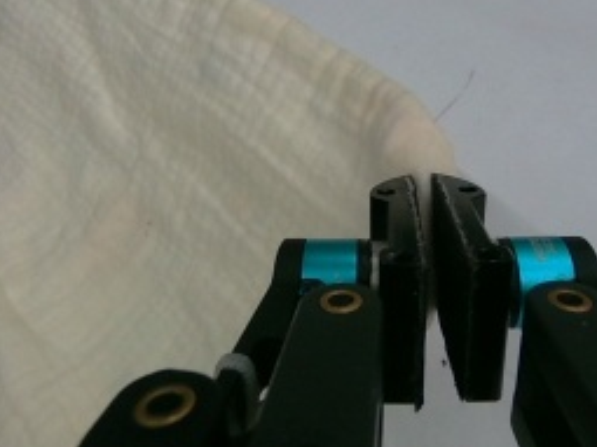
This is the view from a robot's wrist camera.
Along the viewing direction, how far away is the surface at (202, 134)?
21.8 cm
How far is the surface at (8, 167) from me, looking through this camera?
27.2 cm
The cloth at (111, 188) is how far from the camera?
24.0 cm
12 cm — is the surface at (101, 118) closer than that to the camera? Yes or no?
No
